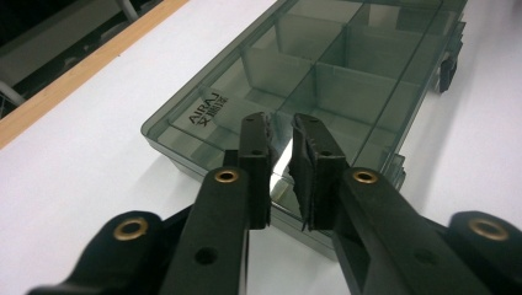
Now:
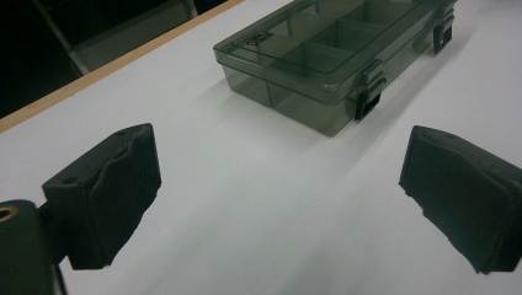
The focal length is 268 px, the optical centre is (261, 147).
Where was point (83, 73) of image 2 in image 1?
[3, 90]
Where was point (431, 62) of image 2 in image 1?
[439, 102]
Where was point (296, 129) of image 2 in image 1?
[282, 247]
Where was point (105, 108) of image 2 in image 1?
[0, 216]
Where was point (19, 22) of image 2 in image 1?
out of view
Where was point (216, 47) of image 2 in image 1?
[143, 128]
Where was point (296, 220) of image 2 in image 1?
out of view
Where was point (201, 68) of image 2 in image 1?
[135, 129]
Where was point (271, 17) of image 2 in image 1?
[220, 60]
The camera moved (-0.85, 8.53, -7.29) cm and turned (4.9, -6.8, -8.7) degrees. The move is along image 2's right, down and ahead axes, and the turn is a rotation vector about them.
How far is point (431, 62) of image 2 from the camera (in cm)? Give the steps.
Same point in image 1: (439, 102)
Lens distortion: small
Corrected for the turn = (439, 102) rotated by (-4.9, 6.8, 8.7) degrees = (491, 154)
Parallax in y = 154 - 62 = 92 px
Pixels from centre = 154 - 147 = 7 px
Depth = (focal length · move down - pixels from centre · move ahead) / parallax = (268 · 8.53 - 7 · (-7.29)) / 92 = (2286.04 - (-51.03)) / 92 = 2337.07 / 92 = 25.4 cm
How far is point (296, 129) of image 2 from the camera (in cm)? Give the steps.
Same point in image 1: (282, 247)
Lens distortion: small
Corrected for the turn = (282, 247) rotated by (-4.9, 6.8, 8.7) degrees = (298, 280)
Parallax in y = 280 - 129 = 151 px
Pixels from centre = 280 - 147 = 133 px
Depth = (focal length · move down - pixels from centre · move ahead) / parallax = (268 · 8.53 - 133 · (-7.29)) / 151 = (2286.04 - (-969.57)) / 151 = 3255.61 / 151 = 21.6 cm
